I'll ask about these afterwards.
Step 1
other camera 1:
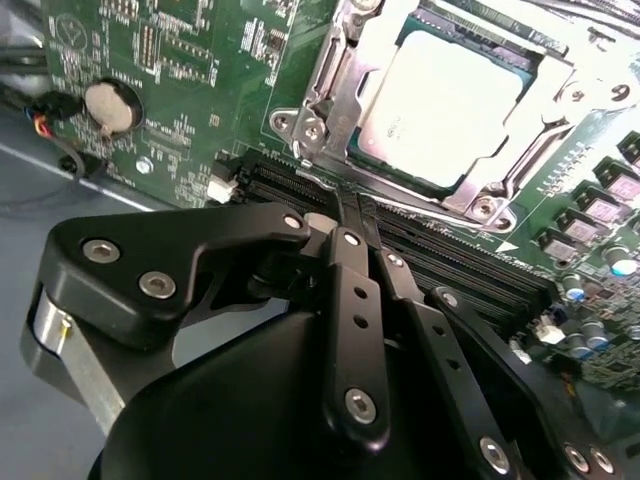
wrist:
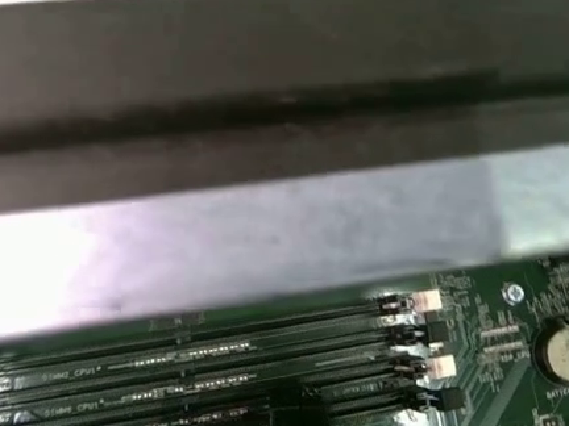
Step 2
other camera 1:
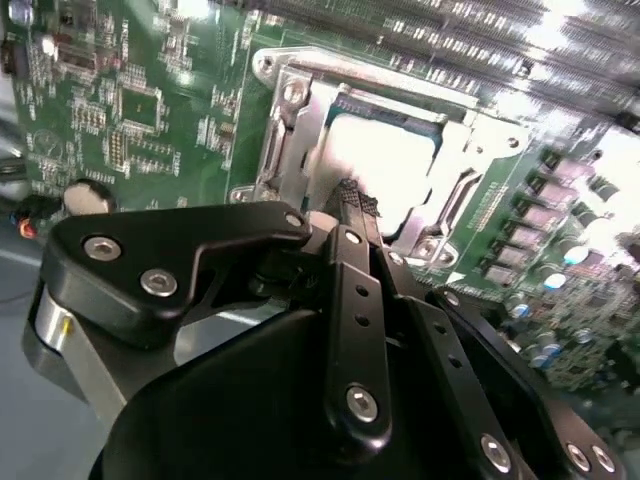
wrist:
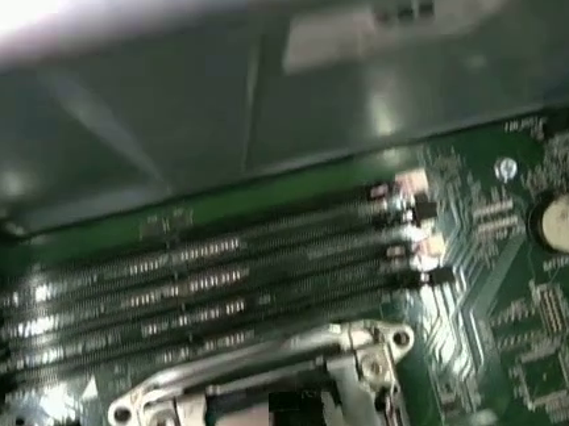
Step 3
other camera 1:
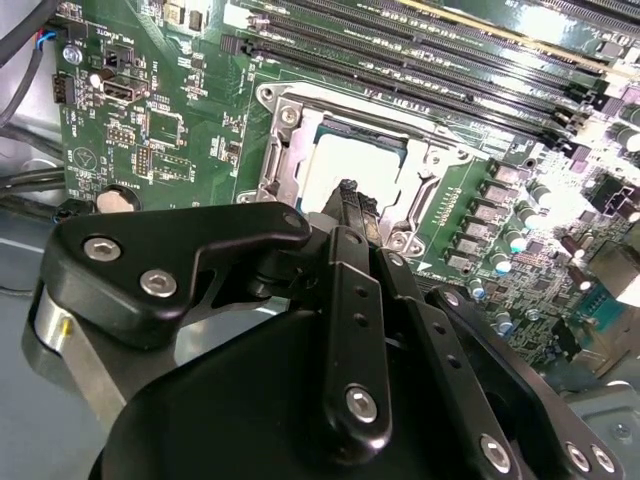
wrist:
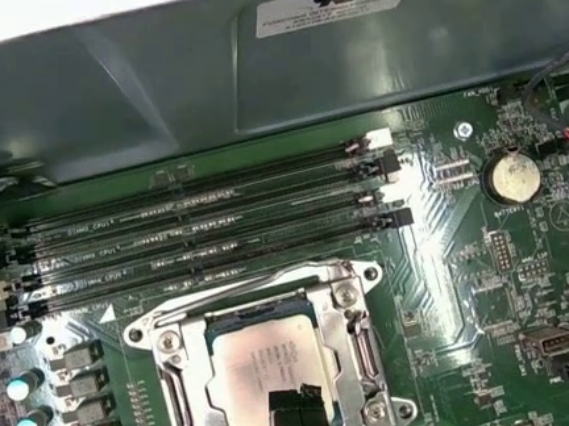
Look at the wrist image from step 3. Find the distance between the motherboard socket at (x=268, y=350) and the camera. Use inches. 7.7 in
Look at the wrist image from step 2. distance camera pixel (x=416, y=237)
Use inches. 6.6 in
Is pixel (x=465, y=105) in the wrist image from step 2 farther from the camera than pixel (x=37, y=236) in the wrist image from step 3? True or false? false
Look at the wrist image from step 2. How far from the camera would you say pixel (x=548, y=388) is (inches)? 7.1 in
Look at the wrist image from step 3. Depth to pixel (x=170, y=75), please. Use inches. 4.5 in
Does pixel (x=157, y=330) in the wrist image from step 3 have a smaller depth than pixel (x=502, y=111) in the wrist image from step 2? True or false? false
